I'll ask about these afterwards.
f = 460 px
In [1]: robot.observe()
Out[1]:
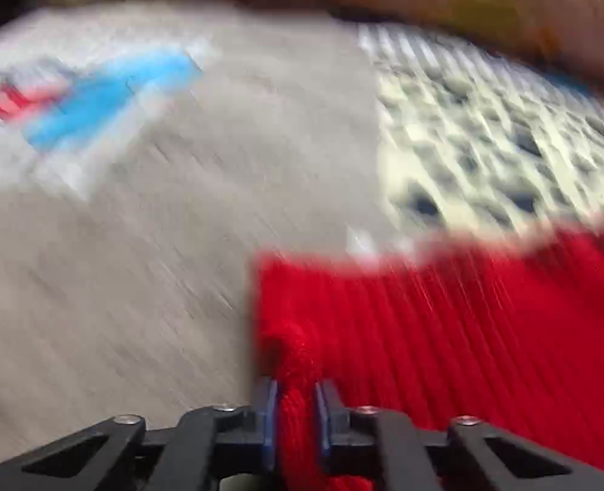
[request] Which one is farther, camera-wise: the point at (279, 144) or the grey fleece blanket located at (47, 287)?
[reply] The point at (279, 144)
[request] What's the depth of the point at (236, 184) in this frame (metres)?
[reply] 0.253 m
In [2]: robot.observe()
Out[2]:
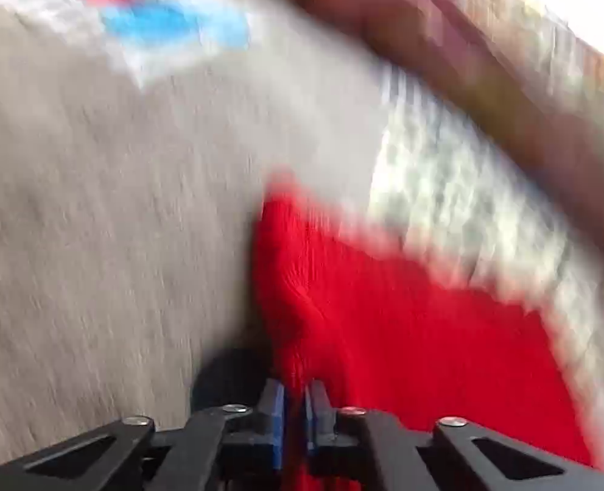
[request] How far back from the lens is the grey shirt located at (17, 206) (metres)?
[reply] 0.162 m
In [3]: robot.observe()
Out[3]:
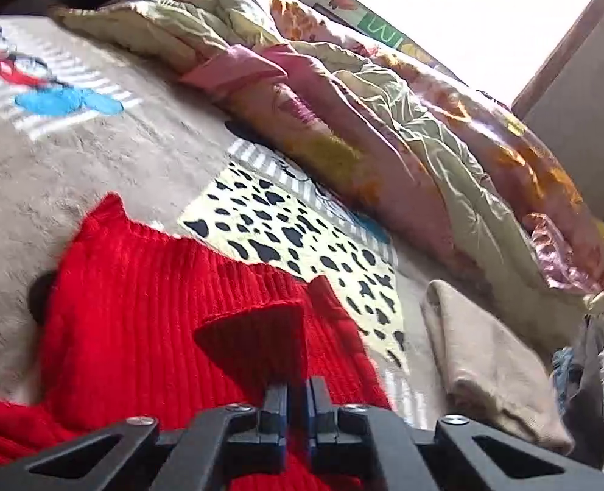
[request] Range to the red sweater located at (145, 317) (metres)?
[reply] 0.296 m
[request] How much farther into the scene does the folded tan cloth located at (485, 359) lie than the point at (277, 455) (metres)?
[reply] 0.442 m
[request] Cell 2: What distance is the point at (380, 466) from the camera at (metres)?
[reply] 0.073 m
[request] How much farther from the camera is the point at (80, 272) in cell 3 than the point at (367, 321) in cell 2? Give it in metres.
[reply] 0.071 m
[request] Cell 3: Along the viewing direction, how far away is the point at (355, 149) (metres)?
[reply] 0.843 m
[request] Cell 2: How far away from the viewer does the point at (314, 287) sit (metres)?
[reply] 0.199 m
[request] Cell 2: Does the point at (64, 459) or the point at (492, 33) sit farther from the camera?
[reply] The point at (492, 33)
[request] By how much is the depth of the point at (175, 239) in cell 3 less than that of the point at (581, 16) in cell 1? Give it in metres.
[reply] 0.101 m
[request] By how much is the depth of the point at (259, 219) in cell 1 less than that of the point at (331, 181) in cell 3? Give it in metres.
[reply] 0.603 m
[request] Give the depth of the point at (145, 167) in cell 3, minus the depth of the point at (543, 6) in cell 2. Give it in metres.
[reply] -0.371 m
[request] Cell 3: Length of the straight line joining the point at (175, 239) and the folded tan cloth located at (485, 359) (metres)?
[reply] 0.404 m
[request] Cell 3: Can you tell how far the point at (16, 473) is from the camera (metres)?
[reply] 0.061 m
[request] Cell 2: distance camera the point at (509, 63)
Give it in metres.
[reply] 0.653 m
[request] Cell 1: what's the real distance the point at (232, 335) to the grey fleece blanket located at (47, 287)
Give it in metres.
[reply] 0.091 m
